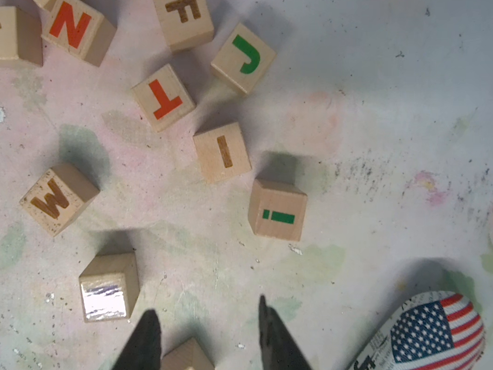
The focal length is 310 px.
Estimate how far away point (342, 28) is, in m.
0.22
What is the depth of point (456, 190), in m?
0.23
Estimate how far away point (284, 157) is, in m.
0.22
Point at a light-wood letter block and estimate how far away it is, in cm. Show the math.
Location: (62, 193)
Edges: (39, 179), (78, 215)
Apparent span = √((78 - 39)² + (215 - 179)²) = 53 px
Real span ≈ 3.2 cm
Depth = focal length · real span / apparent span = 310 · 3.2 / 53 = 18.7 cm
